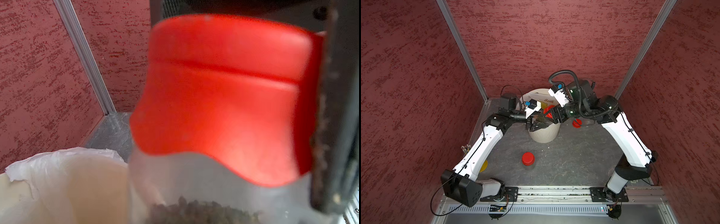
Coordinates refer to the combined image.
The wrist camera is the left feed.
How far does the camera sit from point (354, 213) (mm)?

386

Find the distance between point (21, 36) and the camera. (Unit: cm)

61.4

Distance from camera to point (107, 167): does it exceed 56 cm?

No

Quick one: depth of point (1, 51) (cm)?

56.5

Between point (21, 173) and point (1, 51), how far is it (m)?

0.438

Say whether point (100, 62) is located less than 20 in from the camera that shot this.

No

